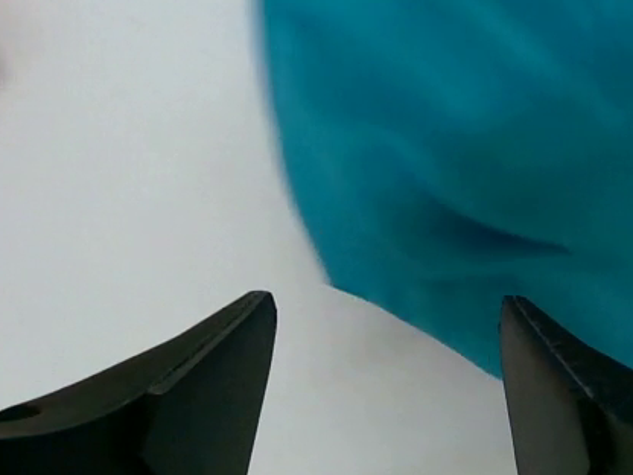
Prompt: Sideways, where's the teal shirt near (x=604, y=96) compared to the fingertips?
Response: 7.2 cm right.

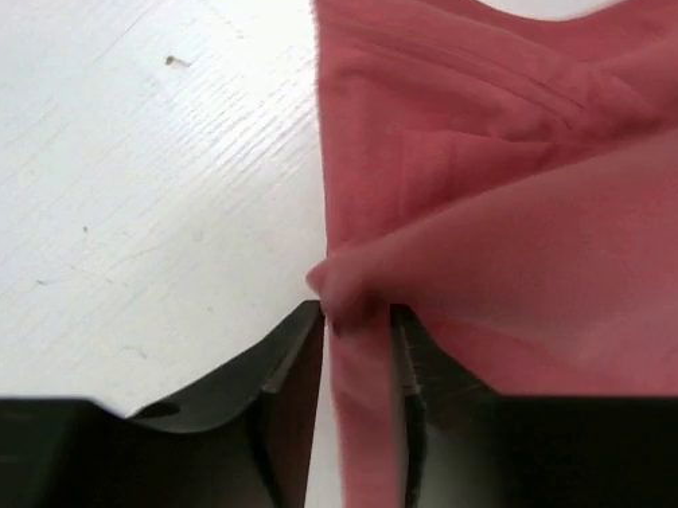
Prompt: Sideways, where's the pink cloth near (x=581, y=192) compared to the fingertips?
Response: 7.7 cm right.

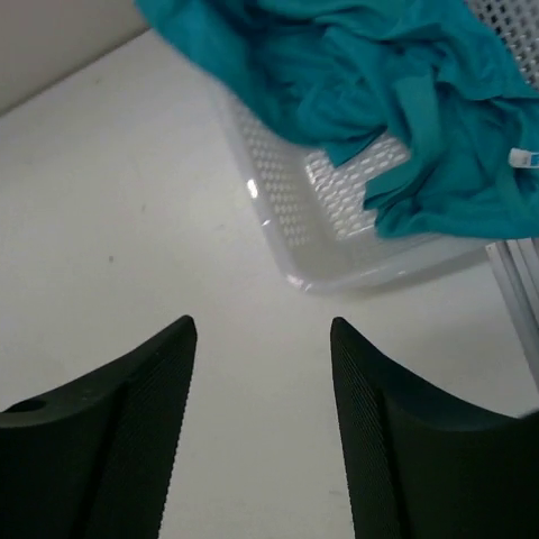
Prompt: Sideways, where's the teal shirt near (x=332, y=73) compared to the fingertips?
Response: 5.3 cm right.

